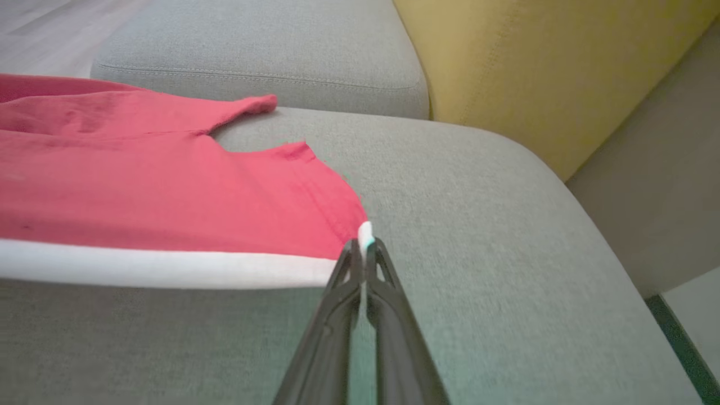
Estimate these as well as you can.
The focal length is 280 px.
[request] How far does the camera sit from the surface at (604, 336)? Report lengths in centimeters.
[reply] 18.6 centimeters.
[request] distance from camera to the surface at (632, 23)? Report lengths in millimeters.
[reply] 321 millimeters.
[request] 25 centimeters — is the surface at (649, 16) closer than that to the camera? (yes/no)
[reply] No.
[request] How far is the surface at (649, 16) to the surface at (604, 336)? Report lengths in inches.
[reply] 15.9 inches.
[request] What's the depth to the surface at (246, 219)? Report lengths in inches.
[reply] 6.8 inches.
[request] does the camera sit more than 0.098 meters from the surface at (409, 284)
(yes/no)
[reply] Yes.
